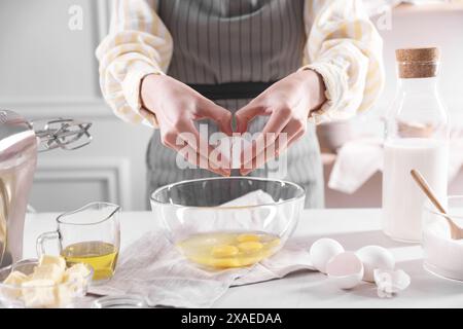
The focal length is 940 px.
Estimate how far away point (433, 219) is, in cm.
130.8
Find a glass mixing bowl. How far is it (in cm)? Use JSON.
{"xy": [229, 218], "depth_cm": 131.4}
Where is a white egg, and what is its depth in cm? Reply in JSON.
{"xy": [375, 260], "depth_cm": 128.3}
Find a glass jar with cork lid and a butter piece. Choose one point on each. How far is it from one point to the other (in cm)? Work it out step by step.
Glass jar with cork lid: at (413, 144), depth ≈ 145.8 cm
Butter piece: at (39, 293), depth ≈ 115.3 cm
Offset across the image ≈ 55.2 cm
Depth offset = 145.8 − 115.3 = 30.5 cm
Total distance = √(offset across the image² + depth offset²) = √(55.2² + 30.5²) = 63.1 cm
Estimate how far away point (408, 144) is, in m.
1.459
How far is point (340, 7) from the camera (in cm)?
177.9
